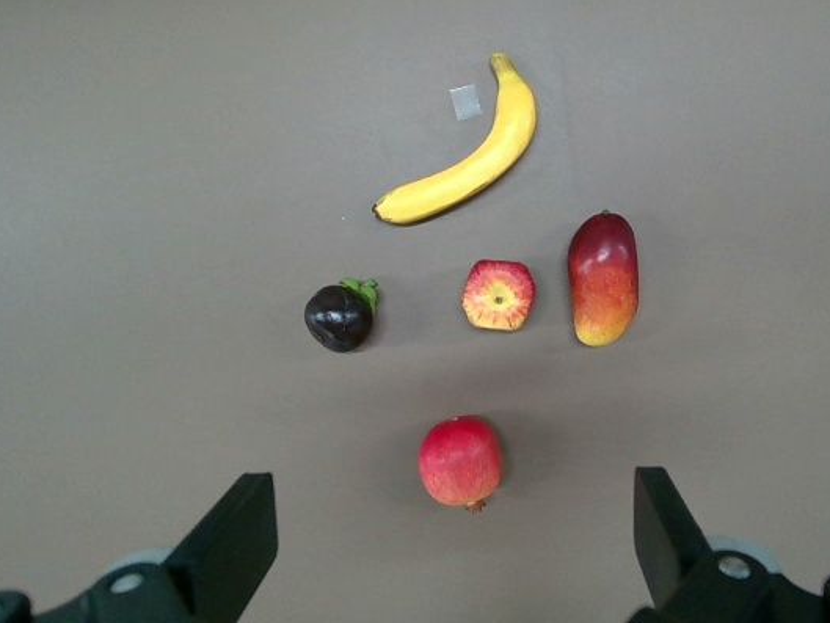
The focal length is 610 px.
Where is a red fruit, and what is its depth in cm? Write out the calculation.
Location: (458, 451)
Opposite edges: (460, 416), (460, 506)
Apparent span = 506 - 416 = 90 px
Physical span ≈ 7.7 cm
Depth = focal length · physical span / apparent span = 610 · 7.7 / 90 = 52.2 cm
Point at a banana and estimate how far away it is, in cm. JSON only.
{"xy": [418, 200], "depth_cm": 55.7}
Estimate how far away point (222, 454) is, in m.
0.604
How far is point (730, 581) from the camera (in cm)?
10.1
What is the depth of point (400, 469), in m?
0.603
